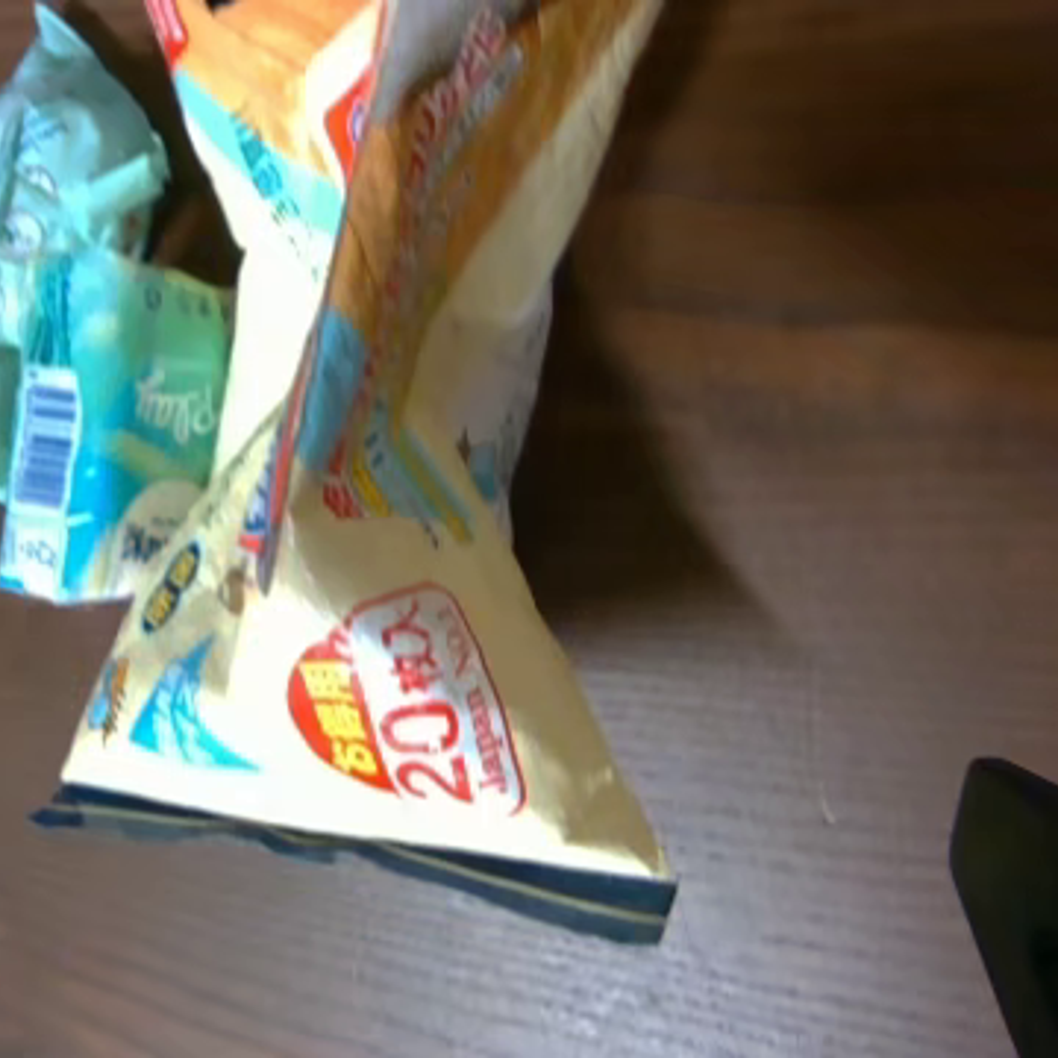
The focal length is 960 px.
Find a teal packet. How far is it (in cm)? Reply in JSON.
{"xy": [130, 351], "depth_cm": 19.9}
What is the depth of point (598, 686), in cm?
21.2
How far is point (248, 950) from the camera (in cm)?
24.7
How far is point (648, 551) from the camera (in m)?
0.207
